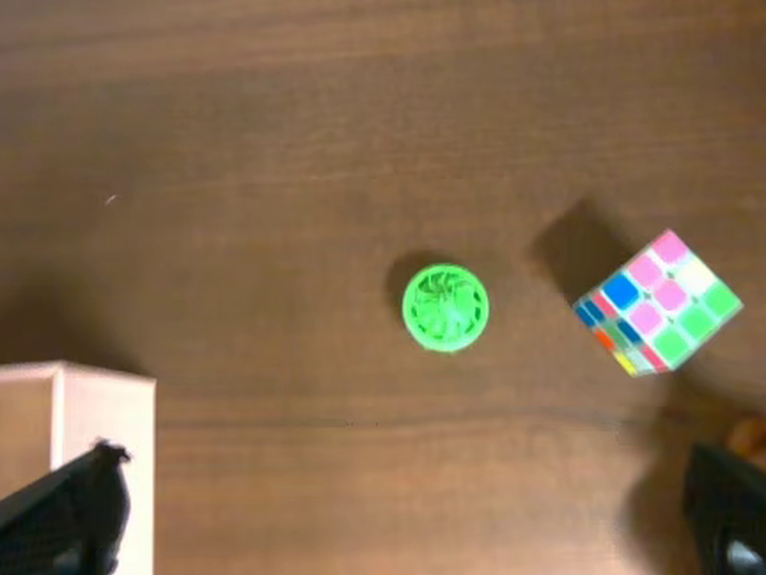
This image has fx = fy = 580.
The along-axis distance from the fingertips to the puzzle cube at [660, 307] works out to 0.206 metres.
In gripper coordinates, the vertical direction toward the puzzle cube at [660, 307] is down.
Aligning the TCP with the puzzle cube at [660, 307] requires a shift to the right.
